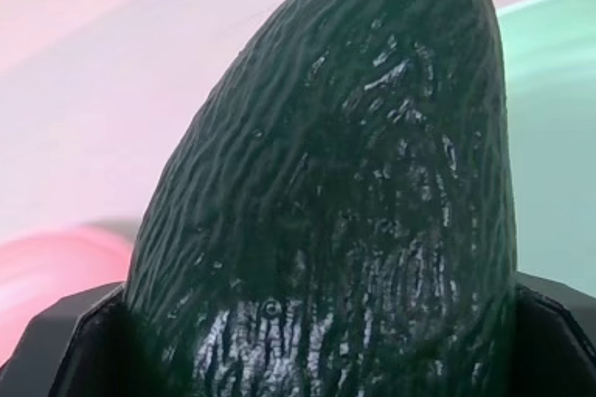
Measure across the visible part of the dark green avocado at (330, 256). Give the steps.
True span ≈ 5.1 cm
Edge pixels: (134, 253), (515, 259)
Apparent span = √((515 - 134)² + (259 - 253)²) = 381 px
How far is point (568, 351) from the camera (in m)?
0.071
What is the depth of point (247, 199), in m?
0.077
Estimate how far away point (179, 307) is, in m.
0.075
